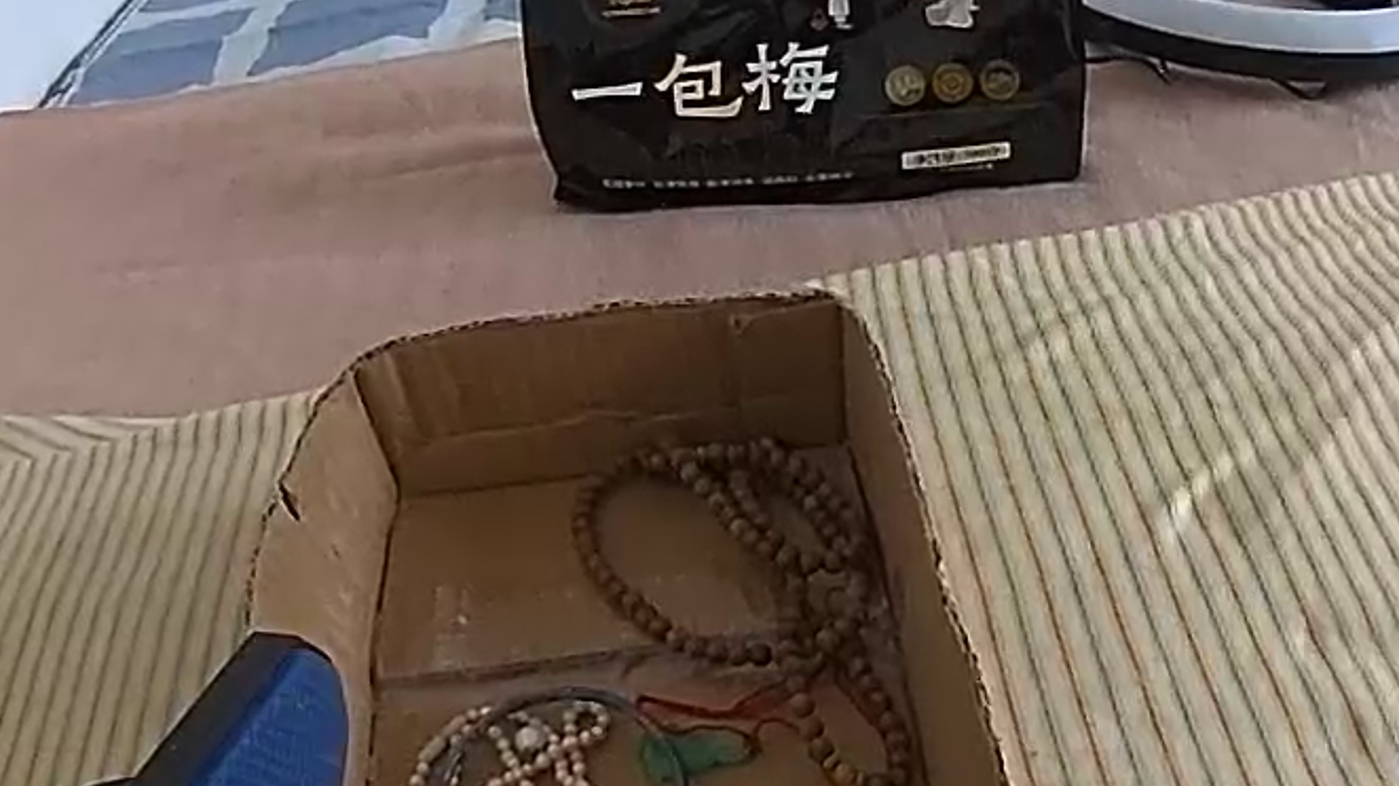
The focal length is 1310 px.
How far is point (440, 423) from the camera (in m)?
0.41
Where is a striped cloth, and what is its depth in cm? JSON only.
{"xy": [1395, 476], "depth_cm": 41.3}
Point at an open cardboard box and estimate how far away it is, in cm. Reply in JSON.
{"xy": [926, 715], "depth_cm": 32.9}
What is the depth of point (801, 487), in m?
0.41
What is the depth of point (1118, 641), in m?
0.37
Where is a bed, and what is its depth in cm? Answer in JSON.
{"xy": [189, 218], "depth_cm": 57.5}
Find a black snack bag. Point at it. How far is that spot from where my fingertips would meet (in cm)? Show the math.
Where the fingertips would meet: pixel (867, 621), depth: about 13.1 cm
Black snack bag: pixel (801, 20), depth: about 54.3 cm
Forward = object depth - fingertip depth = 54.3 - 13.1 = 41.2 cm
Right of the fingertips: about -2.8 cm
Down from the fingertips: about -14.5 cm
Straight-line distance = sqrt(forward^2 + right^2 + down^2) = sqrt(41.2^2 + (-2.8)^2 + (-14.5)^2) = 43.8 cm
